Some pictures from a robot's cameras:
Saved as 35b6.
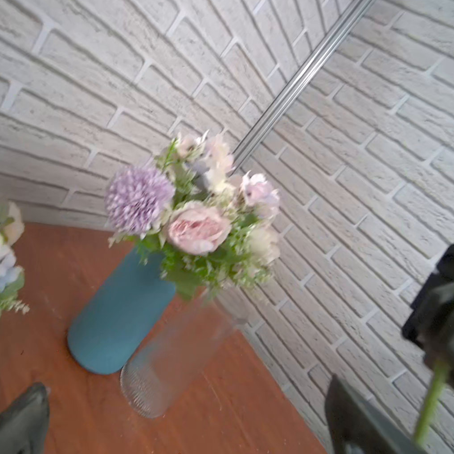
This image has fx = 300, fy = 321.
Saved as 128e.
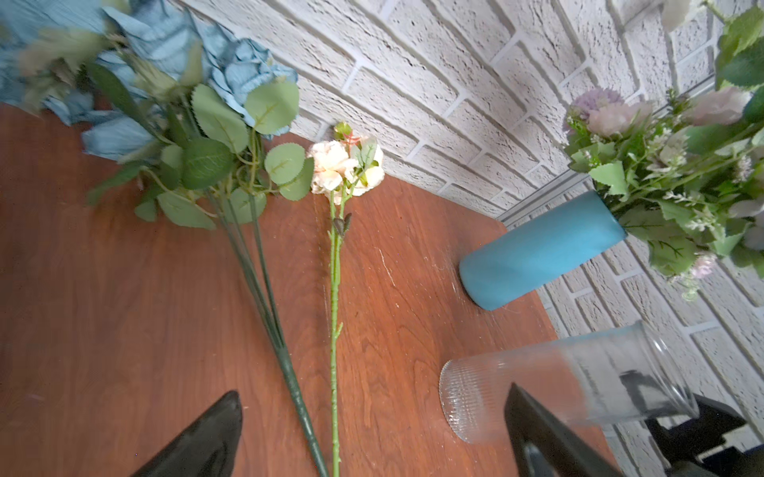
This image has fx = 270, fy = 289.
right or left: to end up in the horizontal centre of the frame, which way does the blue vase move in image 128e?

left

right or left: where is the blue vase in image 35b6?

left

